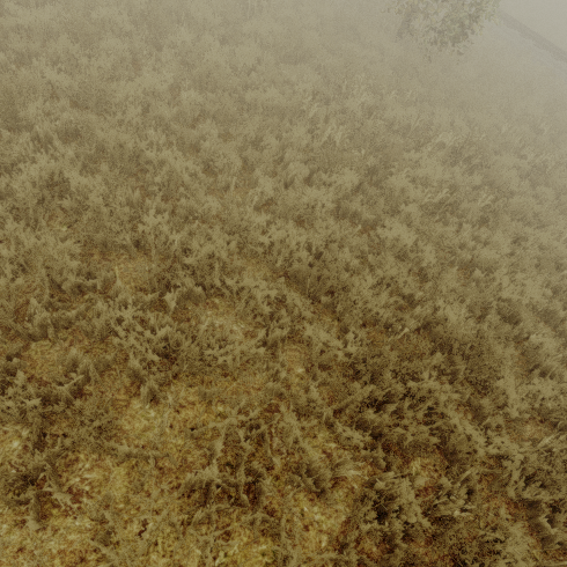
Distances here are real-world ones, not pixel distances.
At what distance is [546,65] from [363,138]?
56.0ft

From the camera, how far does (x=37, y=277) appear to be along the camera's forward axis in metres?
3.99

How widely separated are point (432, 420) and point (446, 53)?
13.7 metres

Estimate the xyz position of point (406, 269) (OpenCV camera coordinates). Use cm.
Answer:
(188, -20, 555)

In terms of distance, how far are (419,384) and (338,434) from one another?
1189 millimetres

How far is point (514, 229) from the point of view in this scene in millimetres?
6819

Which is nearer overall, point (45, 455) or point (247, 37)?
point (45, 455)

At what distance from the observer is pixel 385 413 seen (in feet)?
11.9

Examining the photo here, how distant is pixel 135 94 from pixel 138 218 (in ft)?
7.59

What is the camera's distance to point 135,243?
475 centimetres

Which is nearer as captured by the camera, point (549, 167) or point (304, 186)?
point (304, 186)

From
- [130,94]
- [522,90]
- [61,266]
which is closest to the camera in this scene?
[61,266]

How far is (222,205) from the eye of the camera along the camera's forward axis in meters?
5.78

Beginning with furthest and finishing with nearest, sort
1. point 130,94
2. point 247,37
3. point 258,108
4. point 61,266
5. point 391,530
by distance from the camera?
point 247,37 → point 258,108 → point 130,94 → point 61,266 → point 391,530

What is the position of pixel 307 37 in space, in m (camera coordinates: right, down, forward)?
(0.65, -6.23, 10.04)

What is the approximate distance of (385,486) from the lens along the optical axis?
136 inches

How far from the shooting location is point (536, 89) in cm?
1505

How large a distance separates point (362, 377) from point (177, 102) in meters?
5.56

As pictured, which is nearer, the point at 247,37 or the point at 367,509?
the point at 367,509

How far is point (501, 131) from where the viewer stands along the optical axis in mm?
10437

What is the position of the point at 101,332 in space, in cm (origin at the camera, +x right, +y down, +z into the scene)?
(-181, 51, 379)

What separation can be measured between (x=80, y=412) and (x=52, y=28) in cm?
746

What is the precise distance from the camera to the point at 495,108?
11.8 m
